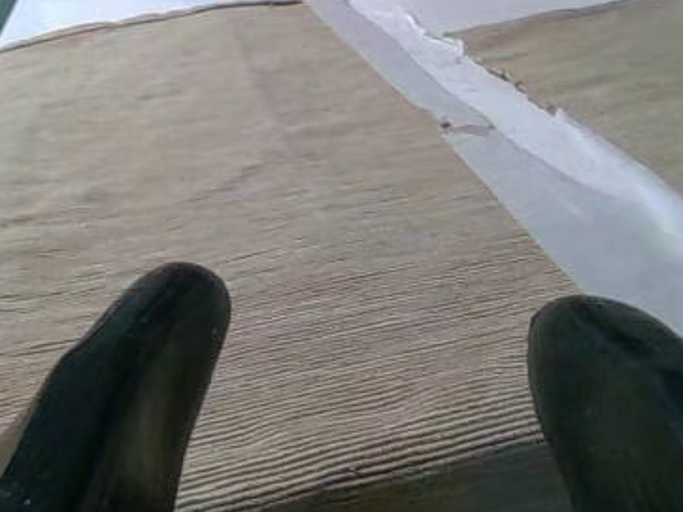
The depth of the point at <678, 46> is 0.30 m.
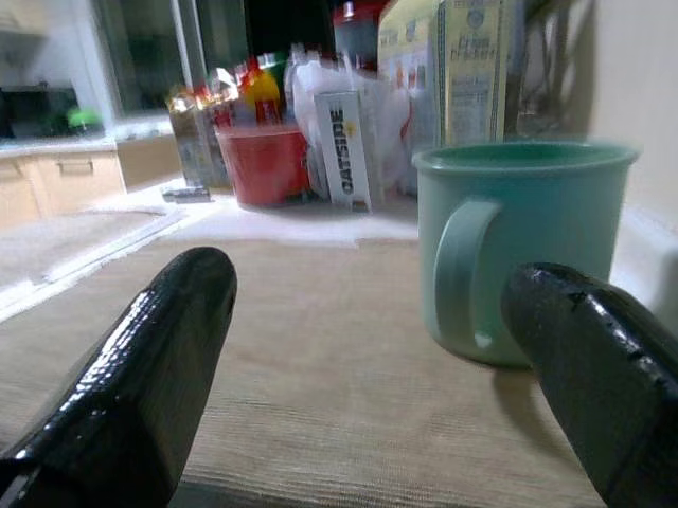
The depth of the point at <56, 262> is 0.34 m.
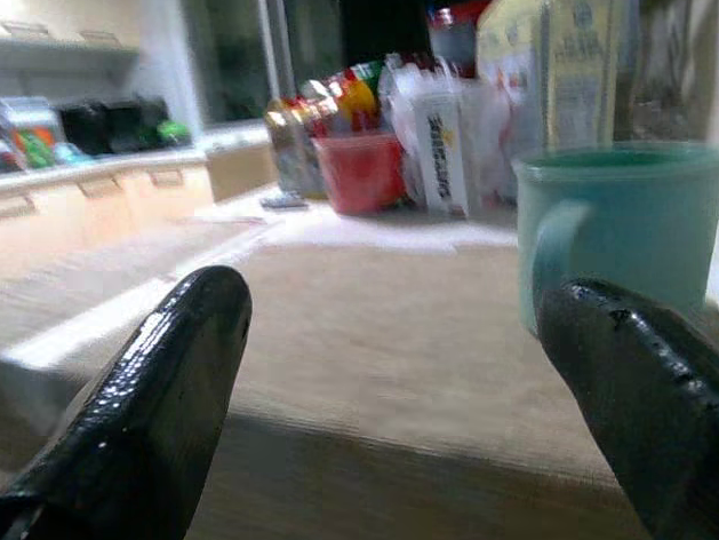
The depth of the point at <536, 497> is 0.14 m.
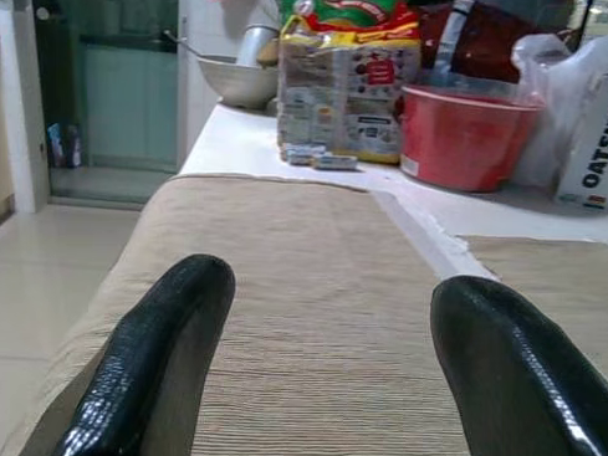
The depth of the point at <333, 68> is 0.51 m.
